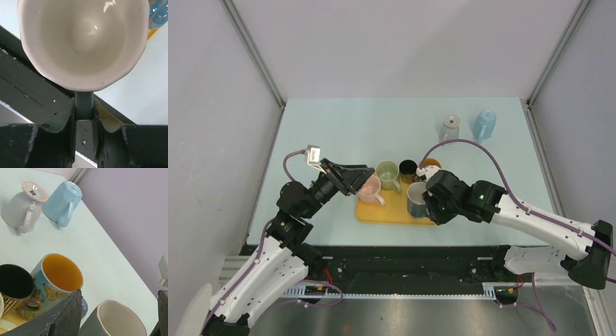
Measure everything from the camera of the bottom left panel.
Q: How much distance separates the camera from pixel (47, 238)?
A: About 66.0 cm
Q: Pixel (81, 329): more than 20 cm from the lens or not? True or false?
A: True
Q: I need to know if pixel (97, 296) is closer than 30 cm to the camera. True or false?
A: False
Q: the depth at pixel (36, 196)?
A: About 58.9 cm
